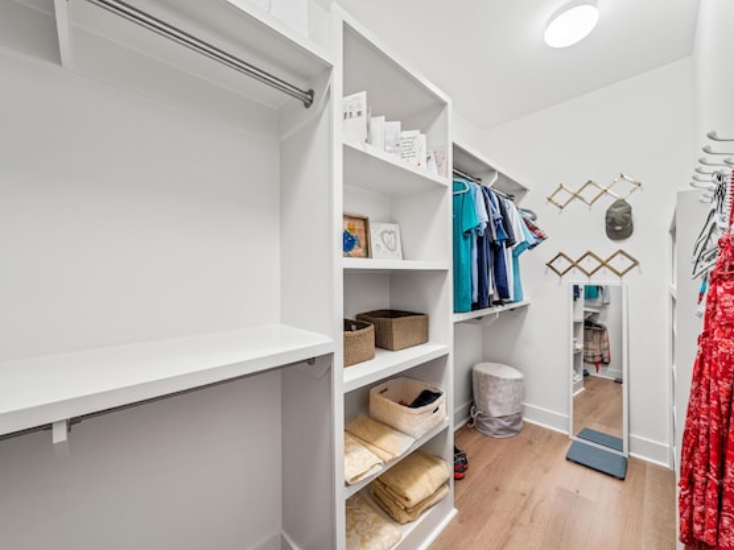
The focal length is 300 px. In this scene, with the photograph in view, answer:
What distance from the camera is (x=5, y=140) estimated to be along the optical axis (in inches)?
28.8

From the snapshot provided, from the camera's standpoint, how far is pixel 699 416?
2.97ft

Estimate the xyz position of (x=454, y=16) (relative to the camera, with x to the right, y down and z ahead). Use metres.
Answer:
(0.46, -1.38, 1.65)

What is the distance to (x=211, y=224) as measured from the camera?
3.63ft

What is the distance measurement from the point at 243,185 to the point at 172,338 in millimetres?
632

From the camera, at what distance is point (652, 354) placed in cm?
221

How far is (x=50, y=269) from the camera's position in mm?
790

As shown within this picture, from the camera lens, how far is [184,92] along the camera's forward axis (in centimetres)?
103

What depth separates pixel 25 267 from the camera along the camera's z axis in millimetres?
754

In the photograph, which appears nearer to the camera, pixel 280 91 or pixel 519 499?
pixel 280 91

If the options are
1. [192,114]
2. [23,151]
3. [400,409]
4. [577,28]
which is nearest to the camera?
[23,151]

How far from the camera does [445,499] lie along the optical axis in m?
1.54

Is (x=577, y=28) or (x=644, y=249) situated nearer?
(x=577, y=28)

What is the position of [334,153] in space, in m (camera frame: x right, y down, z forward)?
(-0.11, -0.41, 1.01)

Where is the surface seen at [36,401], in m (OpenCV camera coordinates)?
(-0.63, 0.24, 0.54)

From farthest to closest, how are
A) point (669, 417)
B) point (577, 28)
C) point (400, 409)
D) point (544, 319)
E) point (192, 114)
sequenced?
point (544, 319) → point (669, 417) → point (577, 28) → point (400, 409) → point (192, 114)

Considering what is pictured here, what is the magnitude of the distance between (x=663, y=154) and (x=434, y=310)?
1964 mm

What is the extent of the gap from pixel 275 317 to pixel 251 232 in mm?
369

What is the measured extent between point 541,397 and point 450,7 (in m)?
2.78

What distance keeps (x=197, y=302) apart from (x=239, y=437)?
1.89ft

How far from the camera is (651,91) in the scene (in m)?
2.19

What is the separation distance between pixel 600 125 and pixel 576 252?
3.10ft

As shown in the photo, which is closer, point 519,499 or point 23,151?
point 23,151
